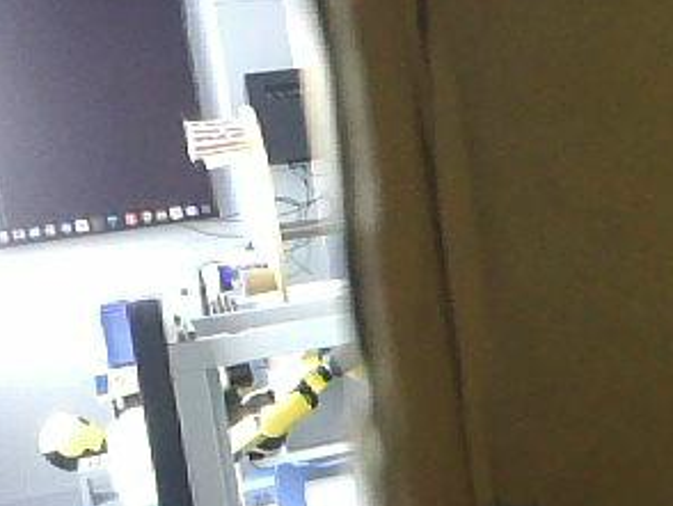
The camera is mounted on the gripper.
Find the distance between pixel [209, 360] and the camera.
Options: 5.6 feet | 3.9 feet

5.6 feet

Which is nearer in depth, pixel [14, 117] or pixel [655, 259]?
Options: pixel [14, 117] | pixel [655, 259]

pixel [655, 259]

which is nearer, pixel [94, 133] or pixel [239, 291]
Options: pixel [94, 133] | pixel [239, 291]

pixel [239, 291]

